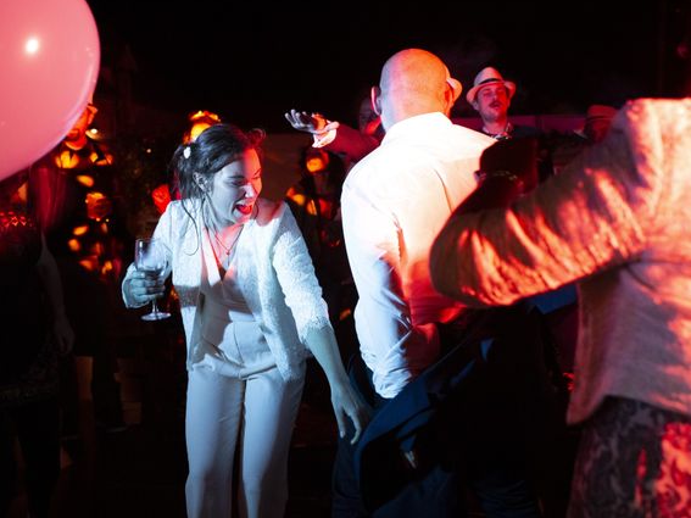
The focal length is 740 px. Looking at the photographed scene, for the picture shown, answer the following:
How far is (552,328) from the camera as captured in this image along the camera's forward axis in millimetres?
4150

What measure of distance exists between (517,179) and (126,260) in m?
4.72

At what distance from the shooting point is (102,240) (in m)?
4.98

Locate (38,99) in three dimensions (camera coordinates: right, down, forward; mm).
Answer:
(-1013, -527, 2422)

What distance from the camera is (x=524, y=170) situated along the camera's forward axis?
5.29ft

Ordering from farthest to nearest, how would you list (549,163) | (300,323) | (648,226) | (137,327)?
1. (137,327)
2. (549,163)
3. (300,323)
4. (648,226)

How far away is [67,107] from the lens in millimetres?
2538

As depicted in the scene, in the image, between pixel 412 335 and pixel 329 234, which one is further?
pixel 329 234

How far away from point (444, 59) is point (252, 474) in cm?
924

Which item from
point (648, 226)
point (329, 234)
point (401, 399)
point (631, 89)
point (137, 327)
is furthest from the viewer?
point (631, 89)

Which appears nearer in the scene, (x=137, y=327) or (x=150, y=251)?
(x=150, y=251)

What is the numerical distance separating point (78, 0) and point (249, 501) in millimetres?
2022

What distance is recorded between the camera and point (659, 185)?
4.41 feet

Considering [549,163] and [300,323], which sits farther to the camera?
[549,163]

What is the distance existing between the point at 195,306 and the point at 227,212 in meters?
0.42

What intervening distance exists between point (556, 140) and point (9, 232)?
335cm

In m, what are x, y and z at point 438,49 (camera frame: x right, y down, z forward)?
(1.42, -3.22, 11.41)

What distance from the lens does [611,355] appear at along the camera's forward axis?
1.49m

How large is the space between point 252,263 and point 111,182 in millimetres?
2661

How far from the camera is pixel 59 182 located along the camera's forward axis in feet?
14.9

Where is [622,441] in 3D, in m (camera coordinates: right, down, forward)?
(0.55, 0.36, 1.47)

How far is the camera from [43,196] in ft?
14.3

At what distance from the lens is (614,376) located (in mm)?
1470
